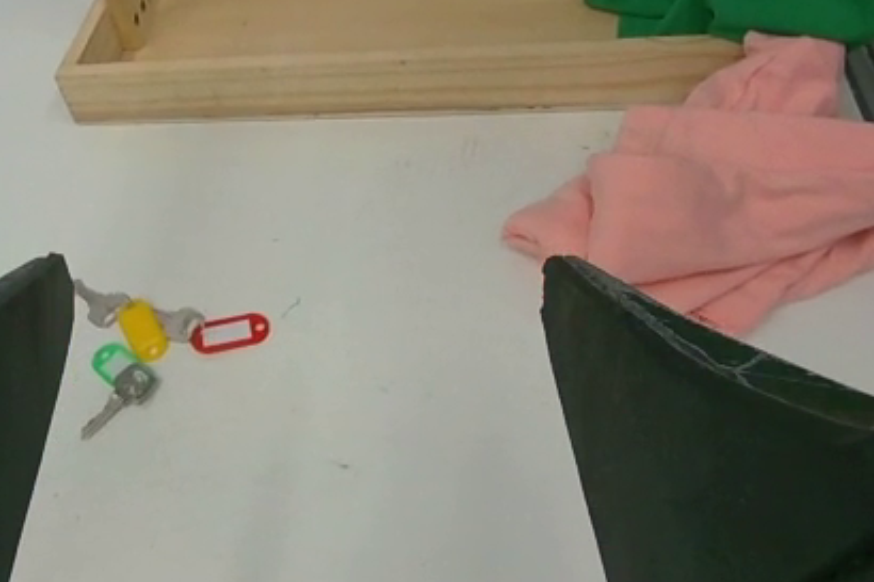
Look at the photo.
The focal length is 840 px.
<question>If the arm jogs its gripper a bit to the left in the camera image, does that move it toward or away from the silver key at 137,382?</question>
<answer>toward</answer>
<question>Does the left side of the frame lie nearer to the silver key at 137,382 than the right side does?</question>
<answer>yes</answer>
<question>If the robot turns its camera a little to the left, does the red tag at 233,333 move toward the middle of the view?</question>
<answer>yes</answer>
